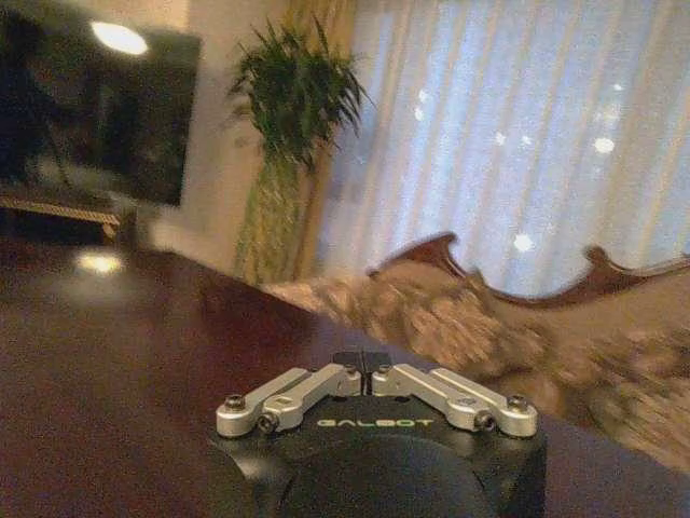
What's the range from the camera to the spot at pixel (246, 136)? 2.98 m
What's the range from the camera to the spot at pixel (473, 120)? 2.38 m
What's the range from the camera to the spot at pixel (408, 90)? 2.60 m
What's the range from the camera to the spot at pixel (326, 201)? 2.97 m
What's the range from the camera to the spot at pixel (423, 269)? 1.86 m
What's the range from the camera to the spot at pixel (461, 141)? 2.43 m
